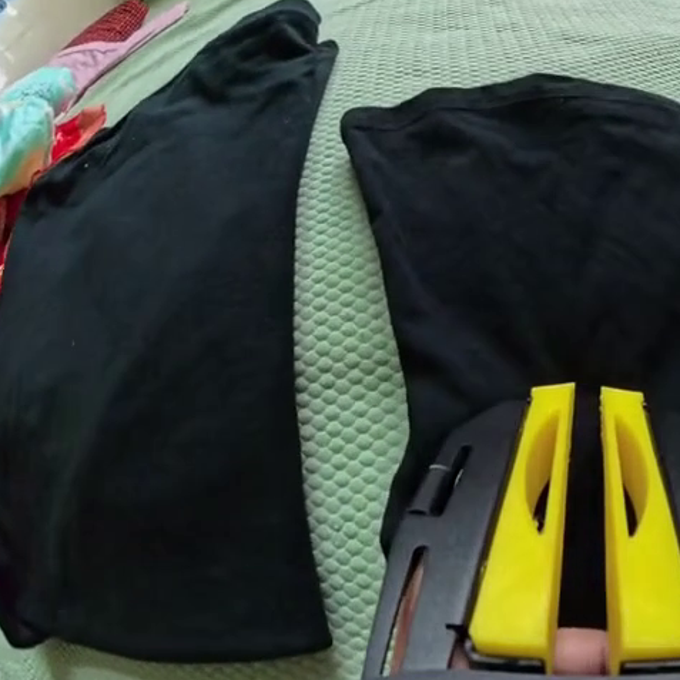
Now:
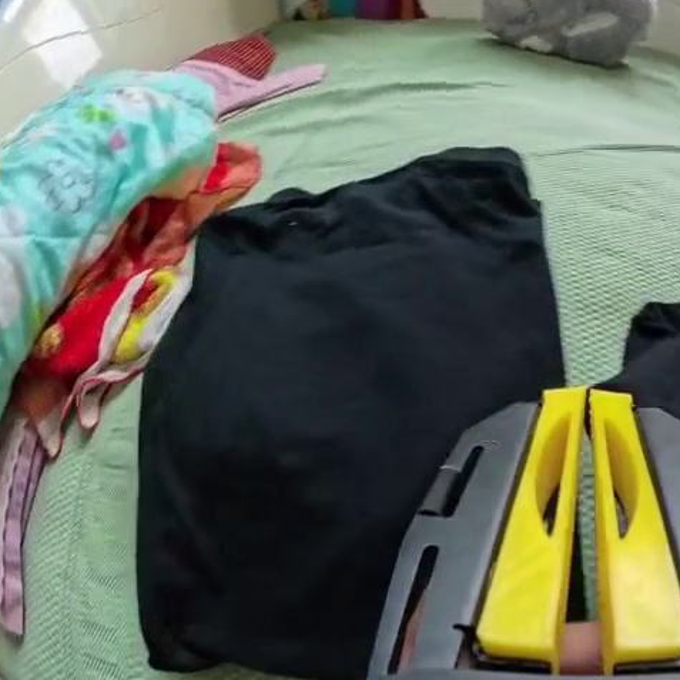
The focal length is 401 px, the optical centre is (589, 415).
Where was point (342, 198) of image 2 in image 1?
[129, 119]
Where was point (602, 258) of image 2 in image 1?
[405, 81]
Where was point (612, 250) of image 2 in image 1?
[423, 69]
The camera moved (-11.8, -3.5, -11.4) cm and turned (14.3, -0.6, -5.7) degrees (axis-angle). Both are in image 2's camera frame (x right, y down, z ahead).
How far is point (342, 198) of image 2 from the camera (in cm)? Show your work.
In image 1: (129, 119)
Lens distortion: too large to triangulate
Depth ≈ 29.7 cm
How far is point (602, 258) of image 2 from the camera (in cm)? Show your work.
In image 1: (405, 81)
Lens distortion: too large to triangulate
Depth ≈ 37.3 cm
